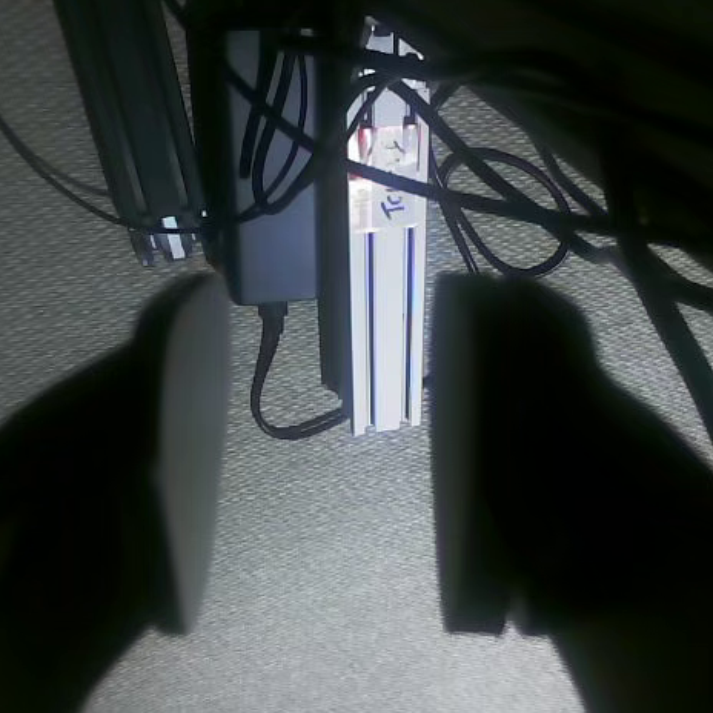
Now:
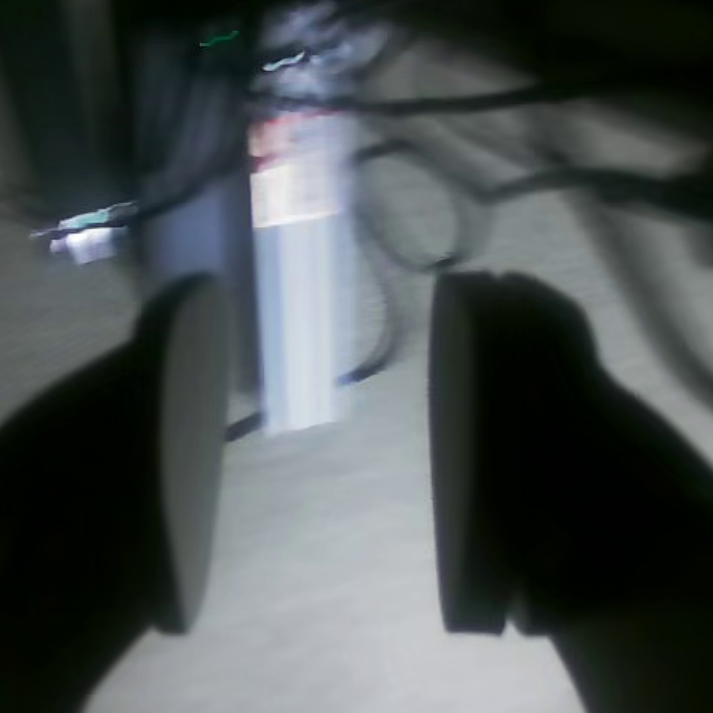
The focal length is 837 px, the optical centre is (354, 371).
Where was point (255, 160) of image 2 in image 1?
[352, 165]
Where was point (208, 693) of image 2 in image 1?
[287, 664]
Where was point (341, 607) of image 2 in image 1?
[420, 593]
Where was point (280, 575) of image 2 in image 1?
[360, 559]
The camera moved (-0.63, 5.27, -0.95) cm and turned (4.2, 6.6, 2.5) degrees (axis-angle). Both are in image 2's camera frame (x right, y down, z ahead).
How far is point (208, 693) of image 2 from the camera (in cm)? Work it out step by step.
Same point in image 1: (287, 664)
Lens distortion: small
Without the rotation = (287, 664) rotated by (-4.2, -6.6, -2.5) degrees = (200, 745)
Parallax in y = 745 - 693 = 52 px
Pixels from centre = 745 - 371 = 374 px
Depth = (focal length · move down - pixels from centre · move ahead) / parallax = (837 · 5.27 - 374 · (-0.95)) / 52 = (4410.99 - (-355.3)) / 52 = 4766.29 / 52 = 91.7 cm
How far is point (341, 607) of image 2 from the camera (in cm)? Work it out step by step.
Same point in image 1: (420, 593)
Lens distortion: small
Without the rotation = (420, 593) rotated by (-4.2, -6.6, -2.5) degrees = (335, 658)
Parallax in y = 658 - 607 = 51 px
Pixels from centre = 658 - 371 = 287 px
Depth = (focal length · move down - pixels from centre · move ahead) / parallax = (837 · 5.27 - 287 · (-0.95)) / 51 = (4410.99 - (-272.65)) / 51 = 4683.64 / 51 = 91.8 cm
